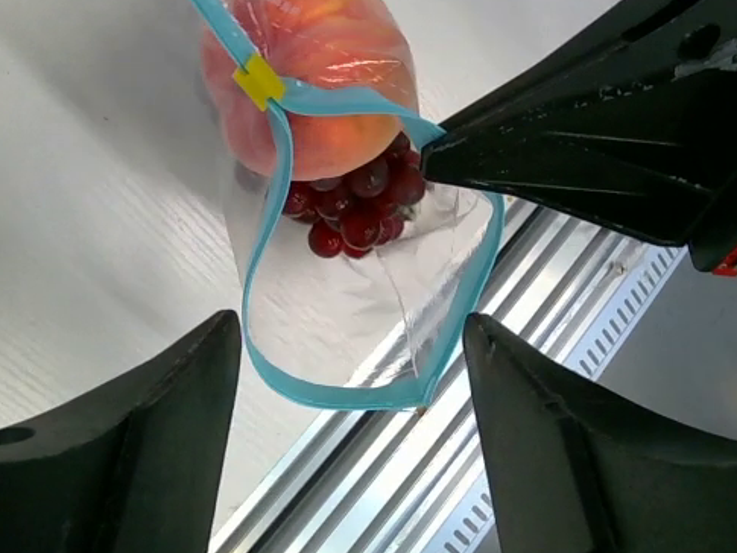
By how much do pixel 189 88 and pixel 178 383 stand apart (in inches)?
10.68

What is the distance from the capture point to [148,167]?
0.322 m

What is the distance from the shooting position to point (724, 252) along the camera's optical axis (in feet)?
0.533

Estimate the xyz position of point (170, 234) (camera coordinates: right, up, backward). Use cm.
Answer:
(-11.1, 2.4, -33.1)

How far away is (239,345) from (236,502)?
0.254 m

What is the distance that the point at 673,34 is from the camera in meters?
0.135

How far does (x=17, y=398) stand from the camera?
0.304 m

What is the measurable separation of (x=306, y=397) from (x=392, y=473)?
0.677ft

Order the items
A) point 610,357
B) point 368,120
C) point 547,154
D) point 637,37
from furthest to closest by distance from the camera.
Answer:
point 610,357 → point 368,120 → point 547,154 → point 637,37

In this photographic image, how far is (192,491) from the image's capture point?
0.342 ft

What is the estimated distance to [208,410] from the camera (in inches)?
4.47

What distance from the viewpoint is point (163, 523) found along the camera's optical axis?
0.089 metres

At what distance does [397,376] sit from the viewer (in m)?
0.407

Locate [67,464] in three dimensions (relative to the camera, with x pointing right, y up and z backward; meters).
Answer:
(-0.031, -0.019, -0.060)

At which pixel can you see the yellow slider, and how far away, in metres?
(259,82), 0.177 metres

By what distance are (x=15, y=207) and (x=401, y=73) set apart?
0.717 feet

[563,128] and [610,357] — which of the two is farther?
[610,357]

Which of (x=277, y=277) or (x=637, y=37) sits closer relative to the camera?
(x=637, y=37)
